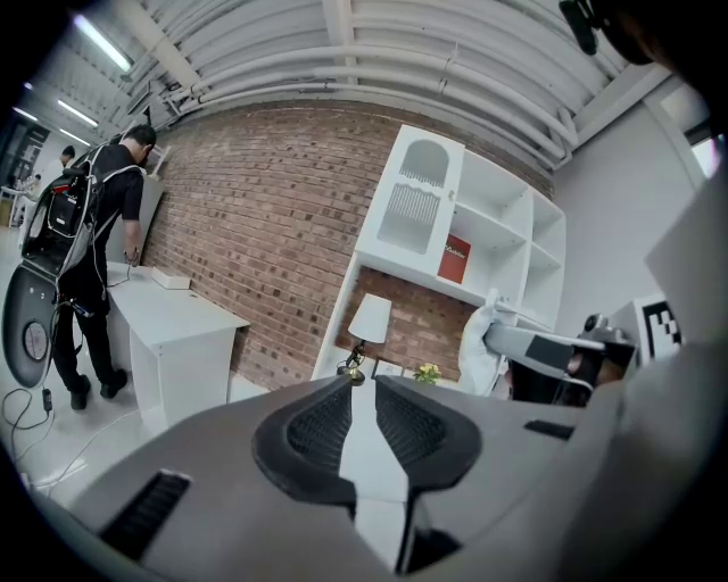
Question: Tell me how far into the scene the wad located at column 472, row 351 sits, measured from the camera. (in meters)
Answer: 0.132 m.

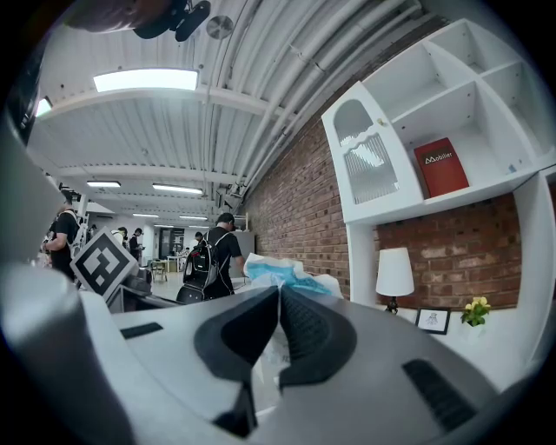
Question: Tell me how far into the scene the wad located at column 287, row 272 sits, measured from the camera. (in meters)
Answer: 0.115 m.

